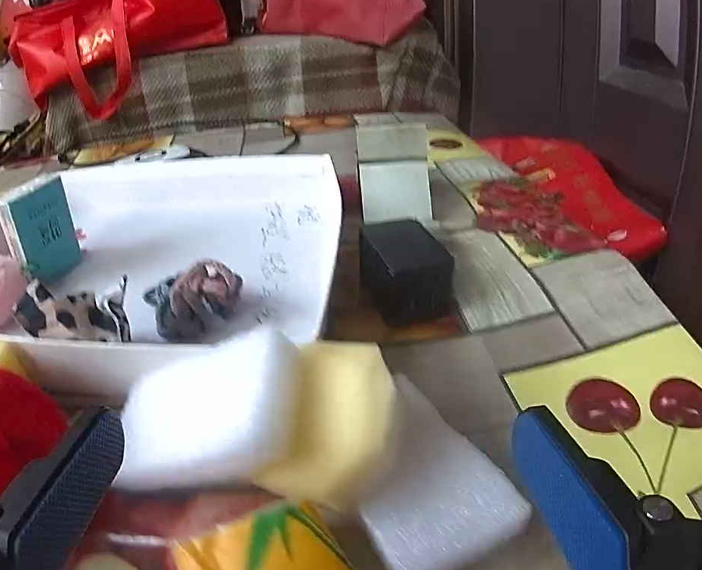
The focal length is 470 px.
I'd like to know how much farther the spot at pixel (x=225, y=15) is than the white foam block at pixel (x=202, y=423) from where the camera is.
Answer:
61.4 cm
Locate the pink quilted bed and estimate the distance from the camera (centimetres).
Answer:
I can't tell, because I don't see any pink quilted bed.
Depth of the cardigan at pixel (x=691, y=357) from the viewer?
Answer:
I can't spot any cardigan.
I need to know if the shallow white cardboard box at pixel (x=112, y=359) is closer than 13 cm to the camera. (Y/N)
Answer:
N
Tell me: the spot at pixel (x=400, y=273) or the spot at pixel (x=684, y=462), which is nearer the camera?
Answer:
the spot at pixel (x=684, y=462)
